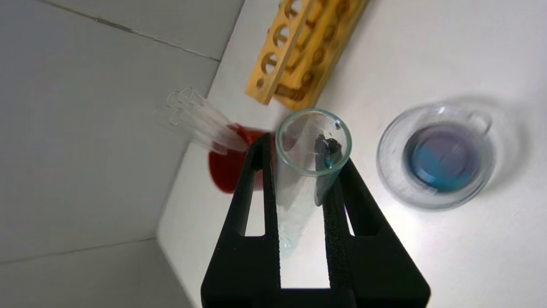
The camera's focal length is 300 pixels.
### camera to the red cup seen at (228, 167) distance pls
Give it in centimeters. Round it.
Looking through the camera, the red cup seen at (228, 167) is about 38cm away.

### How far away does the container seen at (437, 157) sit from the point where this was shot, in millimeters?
The depth of the container seen at (437, 157) is 281mm.

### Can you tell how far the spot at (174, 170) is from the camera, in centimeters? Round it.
The spot at (174, 170) lies at roughly 58cm from the camera.

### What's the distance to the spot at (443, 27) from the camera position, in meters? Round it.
The distance from the camera to the spot at (443, 27) is 0.28m.

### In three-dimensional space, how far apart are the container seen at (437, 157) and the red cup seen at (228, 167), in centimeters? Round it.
The Euclidean distance from the container seen at (437, 157) to the red cup seen at (228, 167) measures 23cm.

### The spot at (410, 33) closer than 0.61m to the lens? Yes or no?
Yes

